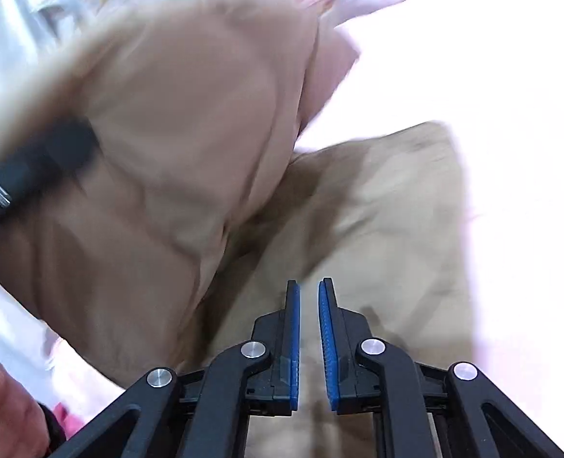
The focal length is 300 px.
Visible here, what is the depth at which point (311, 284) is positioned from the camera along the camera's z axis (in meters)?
0.190

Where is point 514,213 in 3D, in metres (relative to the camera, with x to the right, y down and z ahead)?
(0.169, -0.010, 0.172)

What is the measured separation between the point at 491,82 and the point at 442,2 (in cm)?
39.4

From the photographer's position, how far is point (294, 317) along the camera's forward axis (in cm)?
10.0

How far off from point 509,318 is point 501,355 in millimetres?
24

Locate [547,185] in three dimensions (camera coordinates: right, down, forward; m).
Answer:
(0.200, -0.030, 0.160)

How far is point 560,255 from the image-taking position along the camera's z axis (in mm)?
132

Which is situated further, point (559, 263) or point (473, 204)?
point (473, 204)

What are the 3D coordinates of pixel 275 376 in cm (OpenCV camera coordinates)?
(-0.2, 4.0, 7.4)

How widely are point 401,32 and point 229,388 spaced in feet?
2.082

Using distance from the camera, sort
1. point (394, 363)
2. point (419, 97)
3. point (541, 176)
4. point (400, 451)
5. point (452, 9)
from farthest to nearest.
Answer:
point (452, 9) → point (419, 97) → point (541, 176) → point (394, 363) → point (400, 451)

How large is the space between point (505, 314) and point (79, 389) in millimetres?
603

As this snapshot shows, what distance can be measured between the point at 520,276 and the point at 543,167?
0.100 meters

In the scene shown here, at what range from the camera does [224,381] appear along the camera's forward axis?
6.7 centimetres

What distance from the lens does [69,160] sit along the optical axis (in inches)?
3.31

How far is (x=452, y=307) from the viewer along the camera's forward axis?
0.145 metres

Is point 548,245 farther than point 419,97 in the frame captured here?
No

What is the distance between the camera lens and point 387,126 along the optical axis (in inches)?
12.94

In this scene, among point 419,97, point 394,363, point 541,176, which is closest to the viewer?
point 394,363

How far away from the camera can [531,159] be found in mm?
181

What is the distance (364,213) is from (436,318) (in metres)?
0.088

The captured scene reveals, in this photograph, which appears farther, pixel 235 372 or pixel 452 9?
pixel 452 9

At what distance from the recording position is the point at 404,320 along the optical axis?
0.152 m
